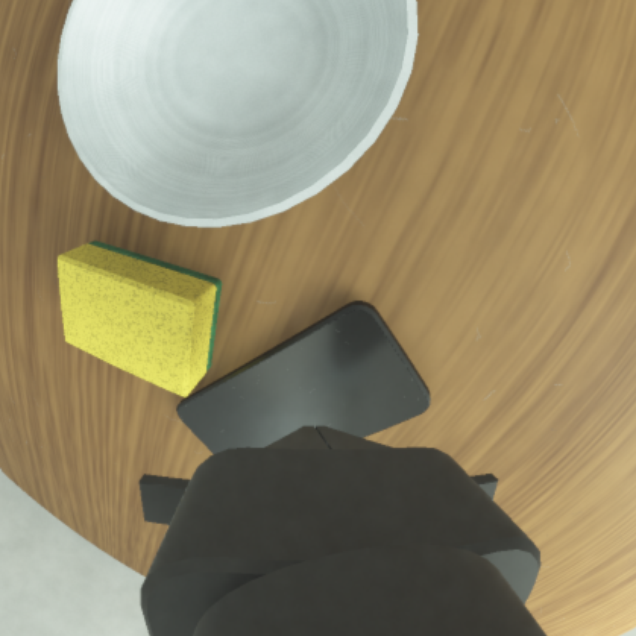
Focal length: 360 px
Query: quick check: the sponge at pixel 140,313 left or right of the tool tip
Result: left
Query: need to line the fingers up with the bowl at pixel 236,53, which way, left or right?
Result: left
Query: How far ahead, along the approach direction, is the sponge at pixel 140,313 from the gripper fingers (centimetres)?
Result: 1.6
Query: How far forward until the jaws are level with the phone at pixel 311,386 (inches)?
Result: 1.2
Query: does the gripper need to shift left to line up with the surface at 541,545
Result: no
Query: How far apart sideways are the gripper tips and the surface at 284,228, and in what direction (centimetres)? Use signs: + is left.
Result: +1.3
